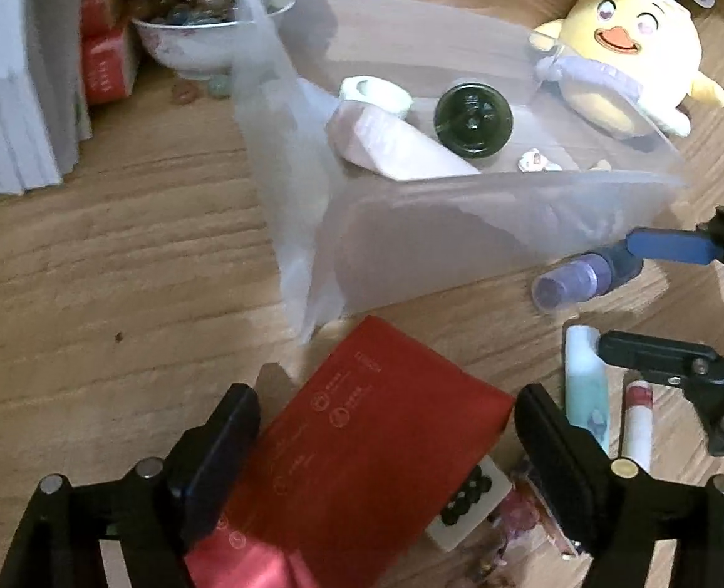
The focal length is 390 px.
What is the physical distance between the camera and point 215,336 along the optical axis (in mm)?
137

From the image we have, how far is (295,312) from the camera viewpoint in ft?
0.443

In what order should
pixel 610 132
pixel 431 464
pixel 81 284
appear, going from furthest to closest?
pixel 610 132
pixel 81 284
pixel 431 464

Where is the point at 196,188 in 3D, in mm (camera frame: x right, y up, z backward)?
(-80, 50, -169)

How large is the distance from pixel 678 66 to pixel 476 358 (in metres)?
0.350

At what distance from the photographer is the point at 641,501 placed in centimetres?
5.3

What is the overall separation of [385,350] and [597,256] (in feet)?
0.435

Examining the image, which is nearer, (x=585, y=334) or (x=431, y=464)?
(x=431, y=464)

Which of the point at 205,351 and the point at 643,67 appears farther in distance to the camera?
the point at 643,67

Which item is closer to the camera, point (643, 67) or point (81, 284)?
point (81, 284)

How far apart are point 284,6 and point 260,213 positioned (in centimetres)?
11.5

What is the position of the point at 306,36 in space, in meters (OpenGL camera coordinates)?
(-0.034, 0.145, -0.181)

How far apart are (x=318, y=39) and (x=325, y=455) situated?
209 millimetres

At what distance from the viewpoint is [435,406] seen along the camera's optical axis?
11.0 centimetres

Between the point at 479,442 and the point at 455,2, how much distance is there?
1.224 feet

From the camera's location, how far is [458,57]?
0.227 m

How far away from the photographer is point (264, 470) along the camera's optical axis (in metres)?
0.101

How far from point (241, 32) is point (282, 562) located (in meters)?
0.212

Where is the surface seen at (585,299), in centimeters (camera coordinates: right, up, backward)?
(11.0, -0.3, -16.8)

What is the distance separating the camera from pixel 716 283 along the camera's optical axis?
25.1 centimetres

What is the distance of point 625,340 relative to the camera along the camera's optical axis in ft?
0.435

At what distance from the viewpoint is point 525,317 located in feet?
0.571

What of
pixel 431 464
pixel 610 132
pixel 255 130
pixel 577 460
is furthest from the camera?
pixel 610 132
